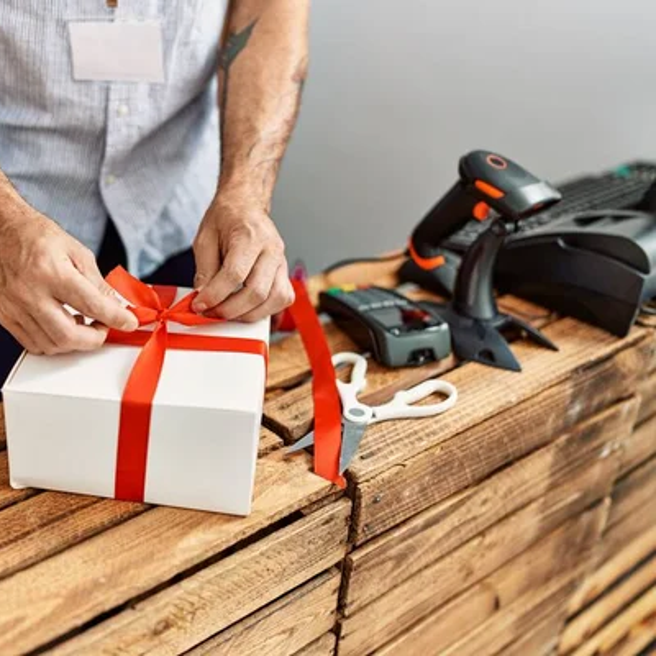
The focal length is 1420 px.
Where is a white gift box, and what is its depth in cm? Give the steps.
Pixel: (177, 433)
Opposite edges: (7, 423), (259, 417)
Apparent size = √((259 - 7)² + (423 - 417)²) = 252 px
True size ≈ 19.0 cm
Depth = focal length · true size / apparent size = 1420 · 19.0 / 252 = 107.1 cm
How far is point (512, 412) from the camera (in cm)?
127.0
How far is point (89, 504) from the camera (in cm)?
109.8
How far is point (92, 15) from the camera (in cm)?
131.3
